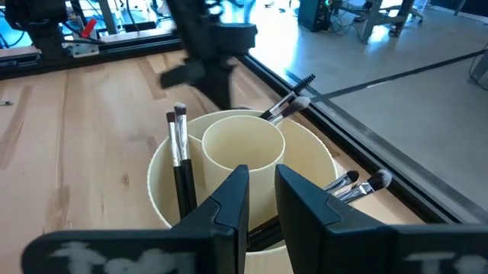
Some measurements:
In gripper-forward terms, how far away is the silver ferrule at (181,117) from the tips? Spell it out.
One hundred twenty-one millimetres.
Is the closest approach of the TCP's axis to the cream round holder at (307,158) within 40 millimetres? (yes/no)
No.
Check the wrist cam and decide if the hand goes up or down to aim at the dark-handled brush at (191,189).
Down.
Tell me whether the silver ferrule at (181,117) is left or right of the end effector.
Left.
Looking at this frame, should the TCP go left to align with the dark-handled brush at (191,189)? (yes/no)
Yes.
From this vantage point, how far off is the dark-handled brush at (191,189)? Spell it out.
Two hundred three millimetres.
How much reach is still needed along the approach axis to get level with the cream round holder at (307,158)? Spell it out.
One hundred eleven millimetres.
